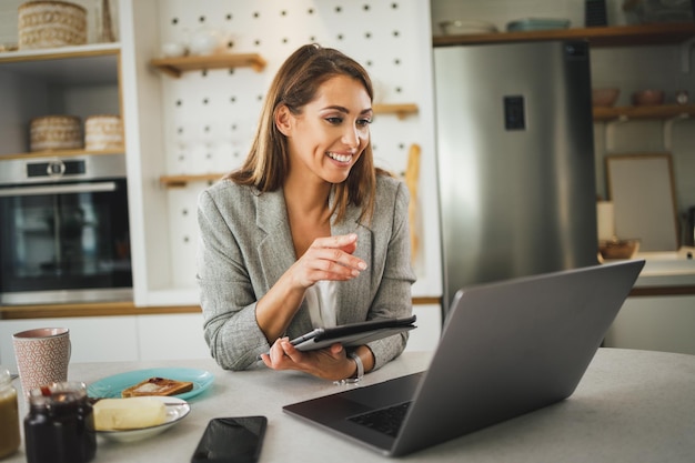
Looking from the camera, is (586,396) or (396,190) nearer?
(586,396)

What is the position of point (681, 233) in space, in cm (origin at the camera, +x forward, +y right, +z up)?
(341, 181, -1)

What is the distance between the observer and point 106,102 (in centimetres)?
335

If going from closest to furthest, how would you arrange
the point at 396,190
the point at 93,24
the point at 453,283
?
the point at 396,190, the point at 453,283, the point at 93,24

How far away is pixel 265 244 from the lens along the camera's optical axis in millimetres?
1549

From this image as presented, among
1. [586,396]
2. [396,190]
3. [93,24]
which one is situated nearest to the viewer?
[586,396]

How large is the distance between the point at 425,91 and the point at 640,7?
133 centimetres

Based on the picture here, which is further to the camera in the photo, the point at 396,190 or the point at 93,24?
the point at 93,24

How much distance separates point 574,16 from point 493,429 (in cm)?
311

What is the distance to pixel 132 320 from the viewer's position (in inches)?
115

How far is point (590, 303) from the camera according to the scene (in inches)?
34.2

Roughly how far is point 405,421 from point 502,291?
0.19 meters

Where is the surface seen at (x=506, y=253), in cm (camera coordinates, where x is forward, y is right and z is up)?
(280, 71, -10)

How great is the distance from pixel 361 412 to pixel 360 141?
2.66 ft

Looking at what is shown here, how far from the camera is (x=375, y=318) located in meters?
1.57

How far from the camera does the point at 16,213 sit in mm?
3021

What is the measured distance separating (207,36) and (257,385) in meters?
2.31

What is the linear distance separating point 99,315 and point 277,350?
6.78 feet

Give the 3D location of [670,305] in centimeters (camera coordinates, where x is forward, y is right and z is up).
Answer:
(277, 142, -33)

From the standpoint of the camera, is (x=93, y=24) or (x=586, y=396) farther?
(x=93, y=24)

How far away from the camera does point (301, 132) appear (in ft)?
5.32

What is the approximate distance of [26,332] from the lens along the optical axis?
1.10 meters

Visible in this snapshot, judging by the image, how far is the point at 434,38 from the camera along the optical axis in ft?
10.1
